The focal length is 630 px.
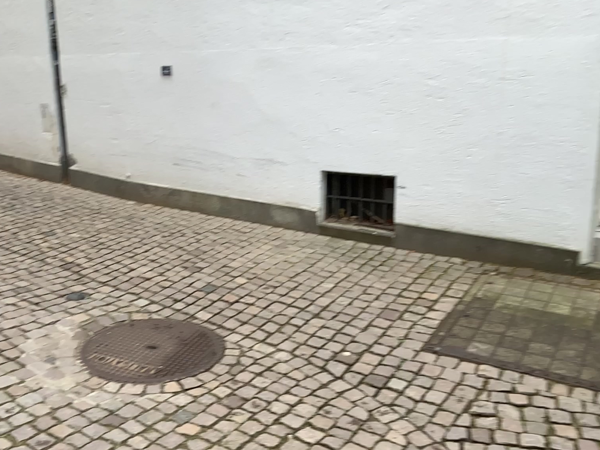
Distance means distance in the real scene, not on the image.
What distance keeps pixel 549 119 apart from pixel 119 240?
315 centimetres

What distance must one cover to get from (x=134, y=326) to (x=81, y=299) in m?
0.51

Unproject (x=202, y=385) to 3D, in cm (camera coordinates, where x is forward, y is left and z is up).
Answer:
(288, 45, -74)

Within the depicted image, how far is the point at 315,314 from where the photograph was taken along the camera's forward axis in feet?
12.0

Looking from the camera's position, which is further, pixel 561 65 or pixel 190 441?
pixel 561 65

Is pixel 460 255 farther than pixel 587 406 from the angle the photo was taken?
Yes

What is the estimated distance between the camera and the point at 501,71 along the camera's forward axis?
13.1ft

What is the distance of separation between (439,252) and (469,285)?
1.74 feet

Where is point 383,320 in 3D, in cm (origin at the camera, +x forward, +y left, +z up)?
(356, -47, -53)

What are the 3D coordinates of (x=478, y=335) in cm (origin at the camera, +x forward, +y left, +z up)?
(335, -93, -58)

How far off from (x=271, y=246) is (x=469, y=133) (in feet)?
5.28

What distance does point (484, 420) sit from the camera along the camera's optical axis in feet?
8.67

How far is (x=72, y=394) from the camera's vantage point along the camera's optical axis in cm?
272

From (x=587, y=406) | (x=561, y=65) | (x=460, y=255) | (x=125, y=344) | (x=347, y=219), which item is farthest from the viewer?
(x=347, y=219)

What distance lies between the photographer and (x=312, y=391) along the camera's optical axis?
9.39ft

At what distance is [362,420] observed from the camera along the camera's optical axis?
264cm

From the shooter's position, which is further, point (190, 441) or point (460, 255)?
point (460, 255)

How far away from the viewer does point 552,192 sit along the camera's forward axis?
401 centimetres

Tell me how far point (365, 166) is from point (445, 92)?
2.53ft

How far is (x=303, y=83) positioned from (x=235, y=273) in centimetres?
155

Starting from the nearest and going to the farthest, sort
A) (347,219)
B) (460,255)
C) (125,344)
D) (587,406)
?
(587,406) → (125,344) → (460,255) → (347,219)

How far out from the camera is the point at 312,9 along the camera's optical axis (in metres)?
4.58

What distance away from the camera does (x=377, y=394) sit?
112 inches
